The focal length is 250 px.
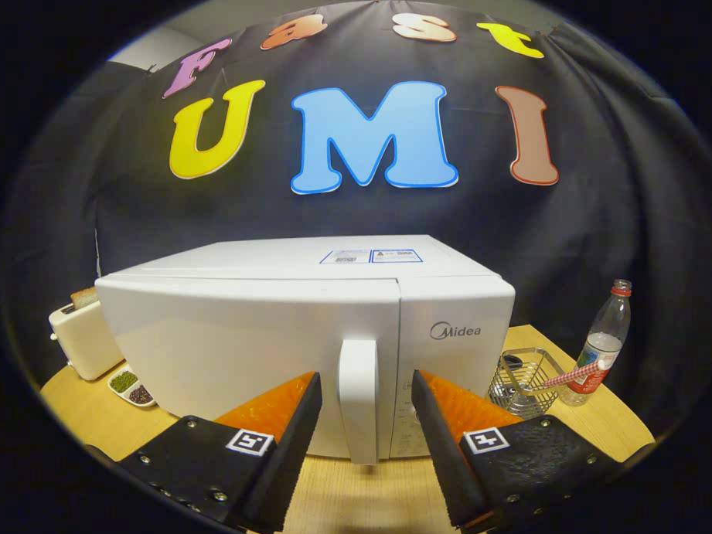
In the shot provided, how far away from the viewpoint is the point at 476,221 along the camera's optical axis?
432 millimetres

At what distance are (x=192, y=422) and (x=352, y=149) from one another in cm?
49.8

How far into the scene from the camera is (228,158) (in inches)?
18.59

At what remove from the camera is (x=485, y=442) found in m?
0.056

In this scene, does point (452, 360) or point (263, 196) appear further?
point (263, 196)

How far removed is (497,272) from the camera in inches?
17.30

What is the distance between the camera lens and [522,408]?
19.8 centimetres

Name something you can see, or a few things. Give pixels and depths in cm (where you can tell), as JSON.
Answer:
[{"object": "clear plastic bottle", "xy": [602, 345]}, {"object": "wooden table", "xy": [365, 496]}, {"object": "white microwave", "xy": [256, 326], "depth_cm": 13.0}, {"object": "wire basket", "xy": [526, 380]}, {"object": "small white dish", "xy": [131, 389]}, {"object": "cream toaster", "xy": [83, 339]}]

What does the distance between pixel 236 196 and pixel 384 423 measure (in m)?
0.538

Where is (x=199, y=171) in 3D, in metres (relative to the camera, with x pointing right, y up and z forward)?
(-0.378, 0.266, 0.483)

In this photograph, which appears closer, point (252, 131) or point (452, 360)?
point (452, 360)

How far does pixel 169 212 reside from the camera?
507 mm

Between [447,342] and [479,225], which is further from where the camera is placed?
[479,225]

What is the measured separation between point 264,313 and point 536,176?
0.538 m

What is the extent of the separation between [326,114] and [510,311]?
0.513 m

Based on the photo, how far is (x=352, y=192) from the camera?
458mm

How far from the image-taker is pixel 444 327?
122 mm

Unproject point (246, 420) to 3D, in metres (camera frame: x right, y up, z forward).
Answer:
(-0.047, -0.073, 0.080)
